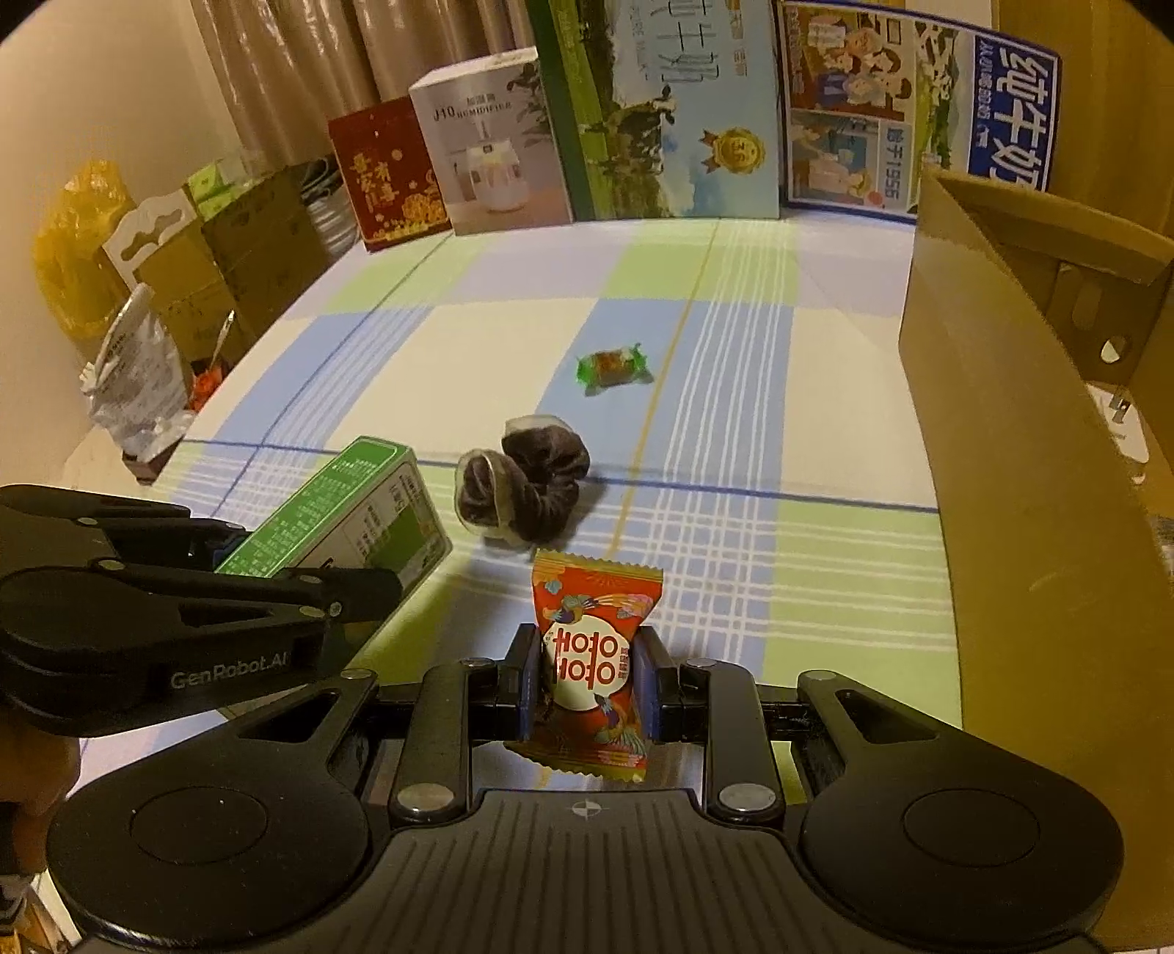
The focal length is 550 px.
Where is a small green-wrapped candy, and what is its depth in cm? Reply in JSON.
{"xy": [613, 368], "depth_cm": 32.6}
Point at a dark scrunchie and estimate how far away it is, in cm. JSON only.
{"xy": [524, 481], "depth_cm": 24.4}
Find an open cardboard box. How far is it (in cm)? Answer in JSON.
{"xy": [1028, 478], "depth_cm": 13.6}
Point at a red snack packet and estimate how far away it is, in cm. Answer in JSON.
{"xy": [595, 661], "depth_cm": 13.6}
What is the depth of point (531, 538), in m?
0.26
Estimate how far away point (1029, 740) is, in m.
0.11
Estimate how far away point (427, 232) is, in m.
0.55
